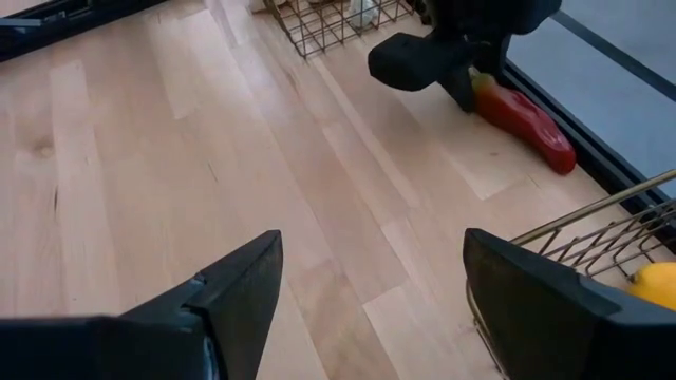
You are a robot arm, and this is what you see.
the red pepper @ <505, 107> from gripper fingertips: 28 cm
